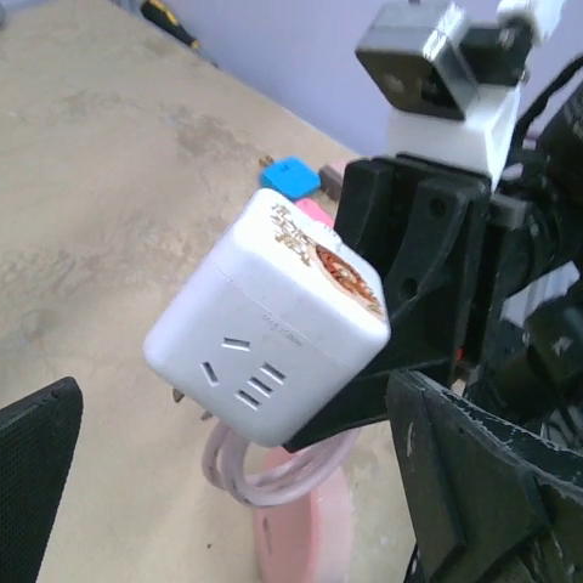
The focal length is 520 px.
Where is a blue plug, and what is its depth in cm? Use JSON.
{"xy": [289, 176], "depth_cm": 61.9}
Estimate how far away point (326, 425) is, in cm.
21.8
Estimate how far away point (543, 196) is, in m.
0.255
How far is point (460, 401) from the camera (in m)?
0.124
